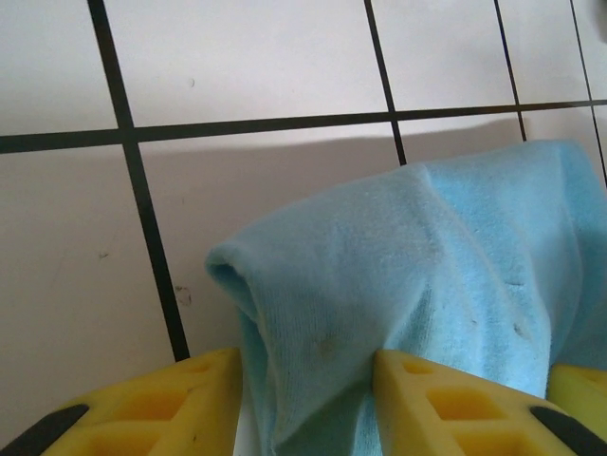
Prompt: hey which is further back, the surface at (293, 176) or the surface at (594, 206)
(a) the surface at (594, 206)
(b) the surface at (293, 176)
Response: (a) the surface at (594, 206)

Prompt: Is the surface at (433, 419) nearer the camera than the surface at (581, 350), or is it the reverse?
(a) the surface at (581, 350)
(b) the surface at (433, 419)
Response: (b) the surface at (433, 419)

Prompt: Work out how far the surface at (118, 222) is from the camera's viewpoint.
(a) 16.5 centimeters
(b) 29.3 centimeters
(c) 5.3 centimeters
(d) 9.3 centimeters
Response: (d) 9.3 centimeters

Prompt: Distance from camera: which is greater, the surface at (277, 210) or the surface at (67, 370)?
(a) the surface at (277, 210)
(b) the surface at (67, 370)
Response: (a) the surface at (277, 210)

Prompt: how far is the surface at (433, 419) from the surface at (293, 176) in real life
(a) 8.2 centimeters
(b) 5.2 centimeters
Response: (a) 8.2 centimeters

